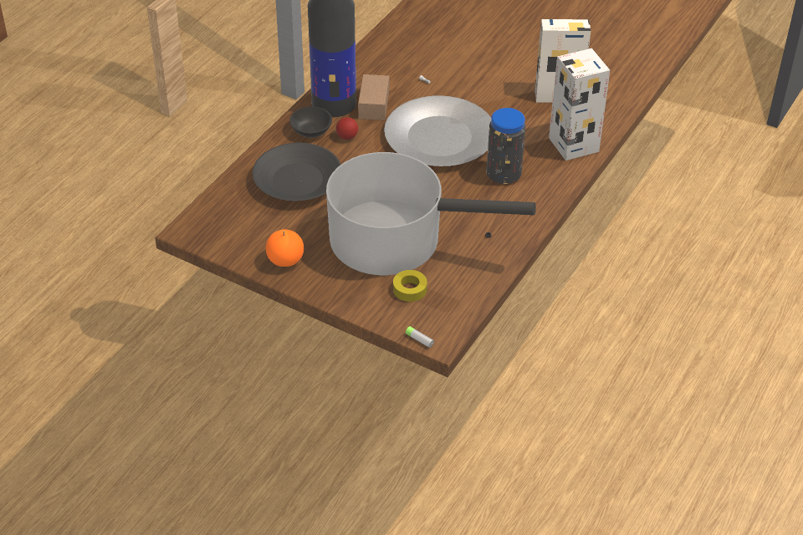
<question>How far away does the battery at 419,337 sit from the point where this was shot, in meters?</question>
<answer>~2.43 m</answer>
<question>How far away does point 263,417 sit from the point where this was shot, in meters?</question>
<answer>~3.33 m</answer>
<question>How far away does the plate at 294,171 sit from the point where this was shot, in meters?</question>
<answer>~2.74 m</answer>
